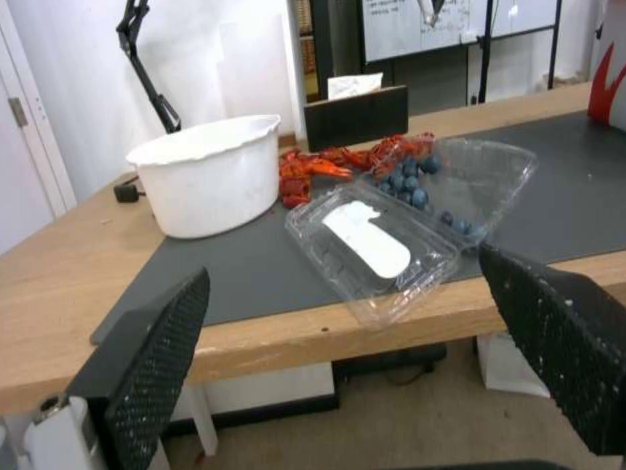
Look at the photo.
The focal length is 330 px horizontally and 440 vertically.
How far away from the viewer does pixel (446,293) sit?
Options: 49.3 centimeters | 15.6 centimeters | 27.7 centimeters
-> 27.7 centimeters
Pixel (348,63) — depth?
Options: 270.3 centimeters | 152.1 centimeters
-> 270.3 centimeters
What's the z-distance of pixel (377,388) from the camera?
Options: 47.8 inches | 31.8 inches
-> 47.8 inches
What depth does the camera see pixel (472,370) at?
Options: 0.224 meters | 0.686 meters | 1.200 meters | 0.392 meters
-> 1.200 meters
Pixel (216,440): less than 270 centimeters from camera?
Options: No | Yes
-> Yes
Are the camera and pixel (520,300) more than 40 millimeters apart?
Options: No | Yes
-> Yes
